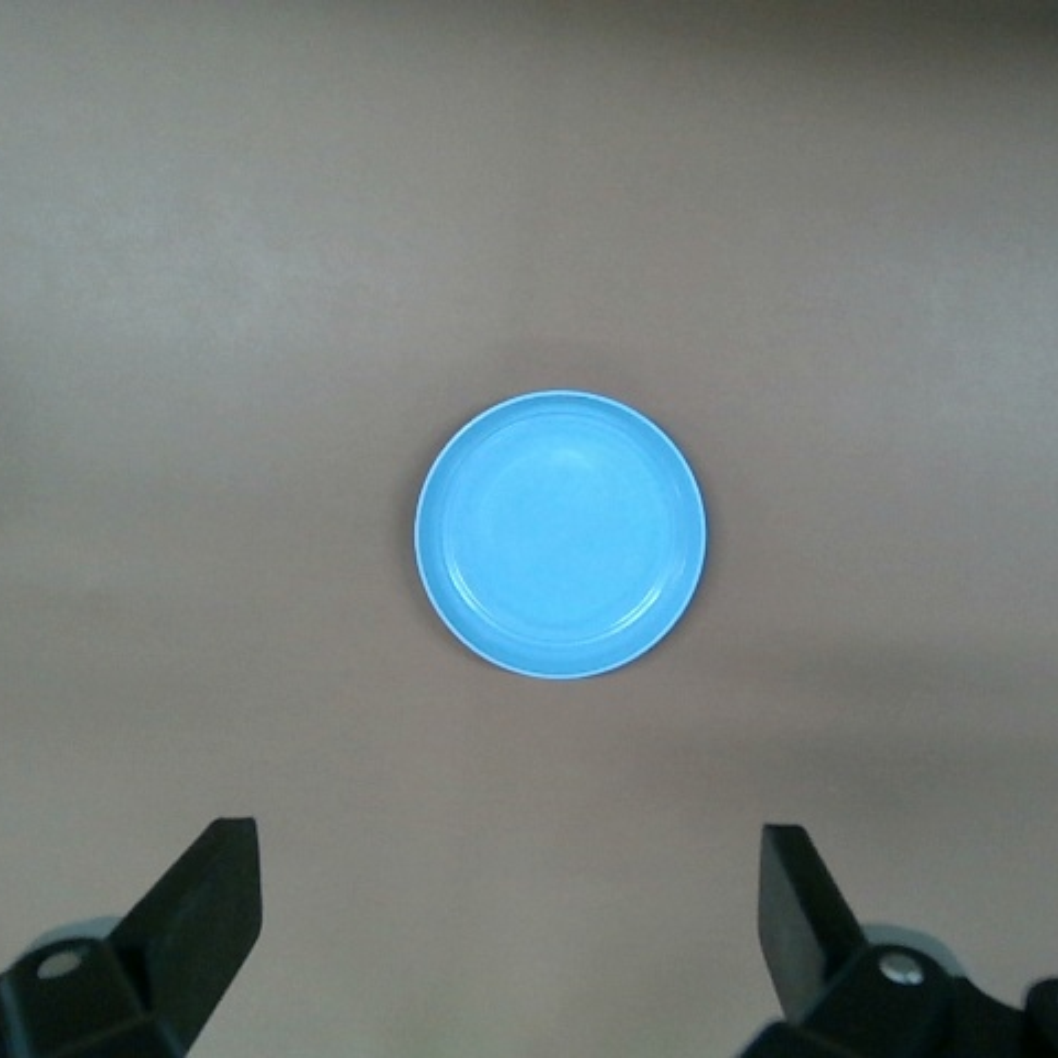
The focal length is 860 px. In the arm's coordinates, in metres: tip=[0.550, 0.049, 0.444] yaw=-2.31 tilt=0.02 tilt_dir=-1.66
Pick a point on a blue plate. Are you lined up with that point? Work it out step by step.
Blue plate: pixel (560, 512)
Where the gripper would land: (545, 550)
Error right in the picture ~ 0.010 m
Error up in the picture ~ 0.027 m
Picture right, in the arm's axes = (cos(yaw), sin(yaw)) = (cos(-2.31), sin(-2.31)) = (-0.674, -0.739)
Picture up, in the arm's axes = (-sin(yaw), cos(yaw)) = (0.739, -0.674)
Move = error right * picture right + error up * picture up = 0.010 * (-0.674, -0.739) + 0.027 * (0.739, -0.674) = (0.013, -0.026) m
New position = tip + move = (0.550, 0.049) + (0.013, -0.026) = (0.563, 0.023) m
Length of the move = sqrt(0.013**2 + (-0.026)**2) = 0.029 m
Lined up (within 0.02 m)? 0.029 >= 0.02, so no
